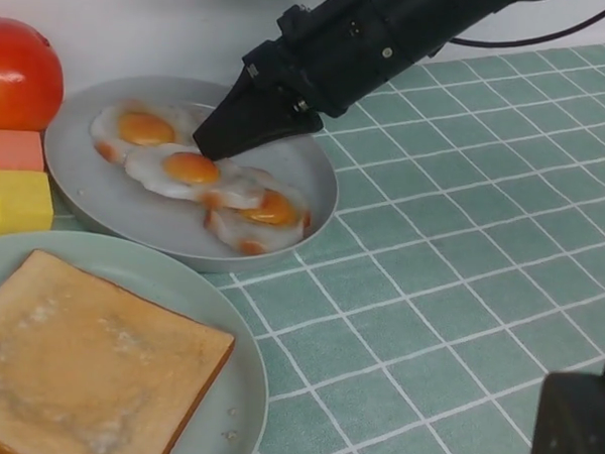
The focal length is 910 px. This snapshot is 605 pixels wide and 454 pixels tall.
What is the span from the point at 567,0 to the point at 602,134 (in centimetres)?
13.8

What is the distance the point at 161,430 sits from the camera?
0.404 metres

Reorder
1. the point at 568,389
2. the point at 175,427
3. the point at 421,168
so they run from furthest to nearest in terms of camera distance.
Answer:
1. the point at 421,168
2. the point at 175,427
3. the point at 568,389

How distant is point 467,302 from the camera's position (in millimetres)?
583

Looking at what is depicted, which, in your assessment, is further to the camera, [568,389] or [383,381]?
[383,381]

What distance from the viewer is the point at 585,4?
89.4 centimetres

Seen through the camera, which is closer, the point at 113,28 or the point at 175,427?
the point at 175,427

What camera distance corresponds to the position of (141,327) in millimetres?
447

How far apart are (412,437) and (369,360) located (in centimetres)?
5.3

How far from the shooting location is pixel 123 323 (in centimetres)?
44.6

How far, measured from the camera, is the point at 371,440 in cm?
46.8

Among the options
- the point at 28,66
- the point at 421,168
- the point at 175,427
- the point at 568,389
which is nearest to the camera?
the point at 568,389

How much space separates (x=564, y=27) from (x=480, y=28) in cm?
10.9

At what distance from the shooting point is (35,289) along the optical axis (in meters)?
0.447

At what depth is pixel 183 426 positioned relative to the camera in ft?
1.369

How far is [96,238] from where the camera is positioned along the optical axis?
49.1cm

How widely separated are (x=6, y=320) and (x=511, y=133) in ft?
1.632

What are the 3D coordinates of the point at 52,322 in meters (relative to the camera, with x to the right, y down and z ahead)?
(-0.120, 0.046, 0.432)

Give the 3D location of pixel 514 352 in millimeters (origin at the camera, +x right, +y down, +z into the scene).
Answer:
(127, 75, 557)

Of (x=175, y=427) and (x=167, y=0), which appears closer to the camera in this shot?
(x=175, y=427)

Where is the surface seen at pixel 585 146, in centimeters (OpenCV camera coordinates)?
(24.4, -7.0, 80.6)

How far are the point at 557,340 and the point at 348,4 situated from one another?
0.248 meters

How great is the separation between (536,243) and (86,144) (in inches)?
12.71
